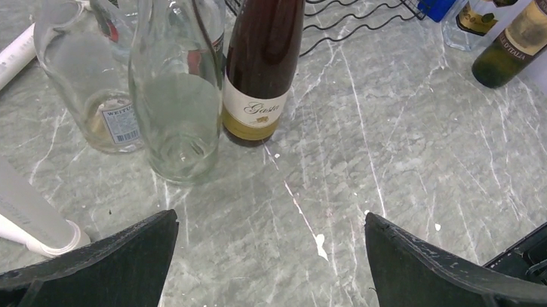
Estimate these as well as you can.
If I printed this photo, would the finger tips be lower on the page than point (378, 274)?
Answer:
No.
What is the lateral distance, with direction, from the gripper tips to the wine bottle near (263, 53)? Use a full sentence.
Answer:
The horizontal offset in the image from the tool tip to the wine bottle near (263, 53) is 15 mm to the left.
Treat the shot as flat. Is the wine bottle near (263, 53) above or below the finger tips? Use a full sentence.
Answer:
The wine bottle near (263, 53) appears above the finger tips in the shot.
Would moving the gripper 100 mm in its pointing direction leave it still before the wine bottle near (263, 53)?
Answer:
yes
